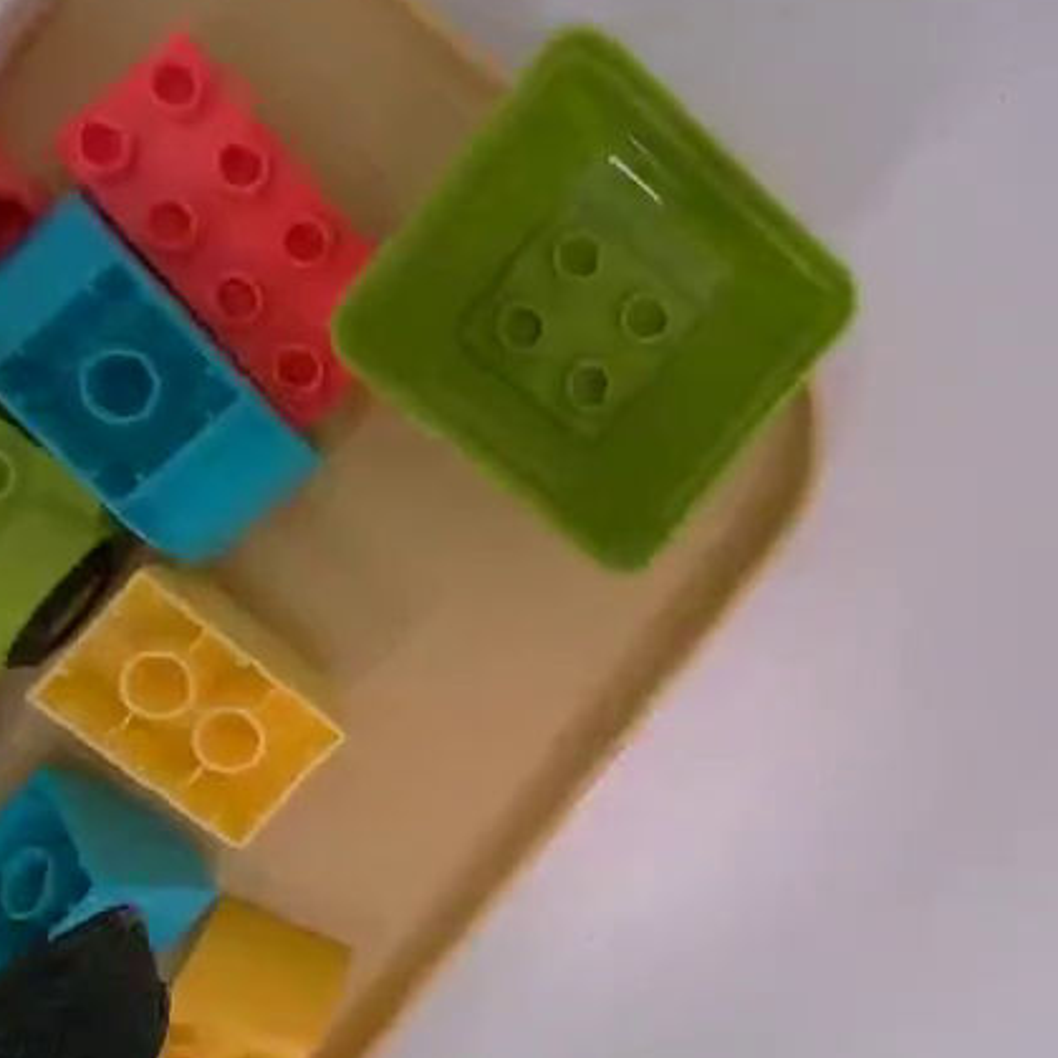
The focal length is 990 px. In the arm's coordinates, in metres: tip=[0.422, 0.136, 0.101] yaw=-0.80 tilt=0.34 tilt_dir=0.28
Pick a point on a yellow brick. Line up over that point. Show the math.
Yellow brick: pixel (178, 688)
Spot straight below the gripper: (547, 665)
Error right in the picture ≈ -0.071 m
Error up in the picture ≈ 0.003 m
Picture right, in the arm's axes = (cos(yaw), sin(yaw)) = (cos(-0.80), sin(-0.80)) = (0.697, -0.717)
Picture up, in the arm's axes = (-sin(yaw), cos(yaw)) = (0.717, 0.697)
Move = error right × picture right + error up × picture up = -0.071 × (0.697, -0.717) + 0.003 × (0.717, 0.697) = (-0.047, 0.053) m
New position = tip + move = (0.422, 0.136) + (-0.047, 0.053) = (0.375, 0.189) m
Length of the move = √((-0.047)² + 0.053²) = 0.071 m
Already lined up (within 0.02 m)? 0.071 ≥ 0.02, so no
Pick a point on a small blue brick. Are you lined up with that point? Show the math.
Small blue brick: pixel (89, 349)
Spot straight below the gripper: (547, 665)
Error right in the picture ≈ -0.080 m
Error up in the picture ≈ 0.065 m
Picture right, in the arm's axes = (cos(yaw), sin(yaw)) = (cos(-0.80), sin(-0.80)) = (0.697, -0.717)
Picture up, in the arm's axes = (-sin(yaw), cos(yaw)) = (0.717, 0.697)
Move = error right × picture right + error up × picture up = -0.080 × (0.697, -0.717) + 0.065 × (0.717, 0.697) = (-0.009, 0.103) m
New position = tip + move = (0.422, 0.136) + (-0.009, 0.103) = (0.413, 0.239) m
Length of the move = √((-0.009)² + 0.103²) = 0.103 m
Lined up (within 0.02 m)? 0.103 ≥ 0.02, so no
